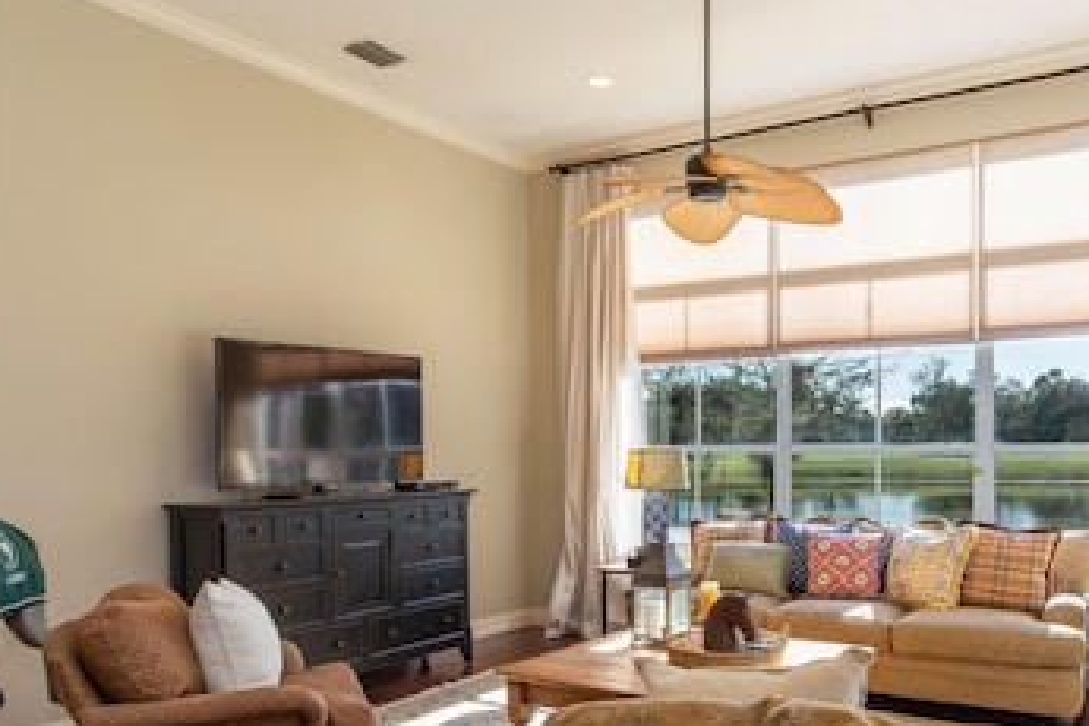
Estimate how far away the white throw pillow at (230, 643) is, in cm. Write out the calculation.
Opposite edges: (227, 578), (227, 694)
Real size ≈ 37.6 cm
Apparent size = 694 - 578 = 116 px
Focal length ≈ 940 px
Distance from the camera = focal length * real size / apparent size = 940 * 37.6 / 116 = 304.7 cm
